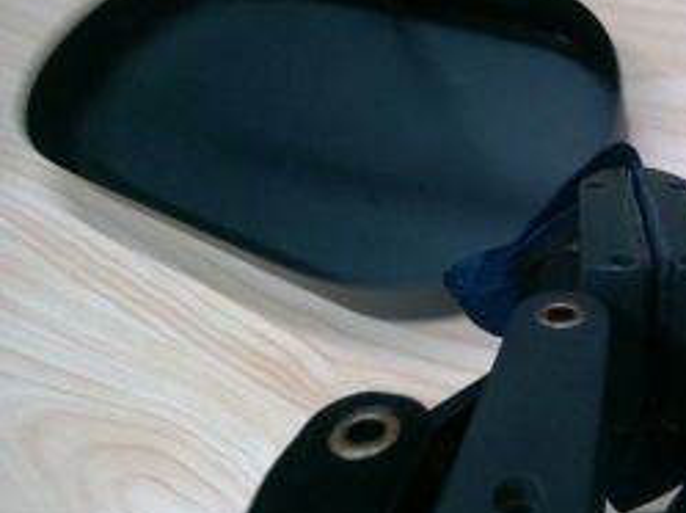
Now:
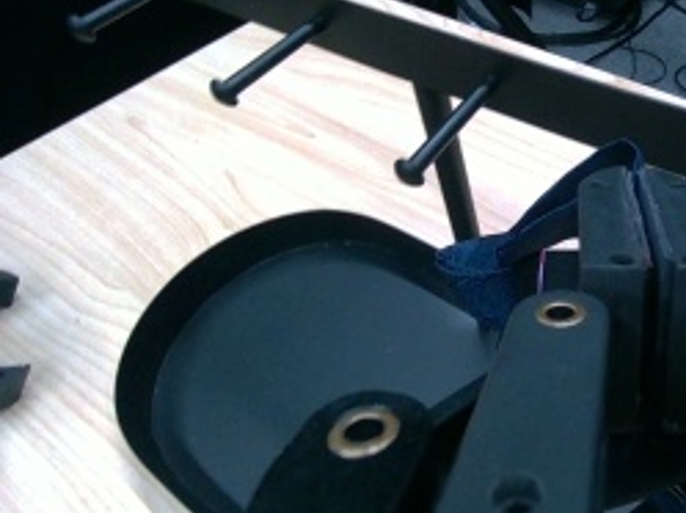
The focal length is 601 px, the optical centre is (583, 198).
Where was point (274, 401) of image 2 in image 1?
[193, 121]
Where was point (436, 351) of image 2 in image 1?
[352, 51]
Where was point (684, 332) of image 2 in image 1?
on the gripper
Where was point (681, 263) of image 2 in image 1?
on the gripper
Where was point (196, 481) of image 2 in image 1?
[122, 190]
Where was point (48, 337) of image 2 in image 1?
out of view
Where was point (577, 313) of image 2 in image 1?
on the gripper
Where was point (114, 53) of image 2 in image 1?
out of view
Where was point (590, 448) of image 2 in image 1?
on the gripper
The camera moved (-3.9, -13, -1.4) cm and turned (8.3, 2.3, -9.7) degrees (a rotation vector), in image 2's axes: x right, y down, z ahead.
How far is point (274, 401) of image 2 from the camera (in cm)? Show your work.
In image 1: (193, 121)
Lens distortion: small
Without the rotation = (193, 121) rotated by (-8.3, -2.3, 9.7) degrees = (176, 140)
Disparity in y = 140 - 401 = -261 px
Pixels from centre = 140 - 198 = -58 px
Depth = (focal length × move down - pixels from centre × move ahead) / disparity = (601 × (-13) - (-58) × (-1.4)) / (-261) = (-7813 - 81.2) / (-261) = -7894.2 / (-261) = 30.2 cm
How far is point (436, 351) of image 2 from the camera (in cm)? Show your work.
In image 1: (352, 51)
Lens distortion: small
Without the rotation = (352, 51) rotated by (-8.3, -2.3, 9.7) degrees = (352, 101)
Disparity in y = 101 - 351 = -250 px
Pixels from centre = 101 - 198 = -97 px
Depth = (focal length × move down - pixels from centre × move ahead) / disparity = (601 × (-13) - (-97) × (-1.4)) / (-250) = (-7813 - 135.8) / (-250) = -7948.8 / (-250) = 31.8 cm
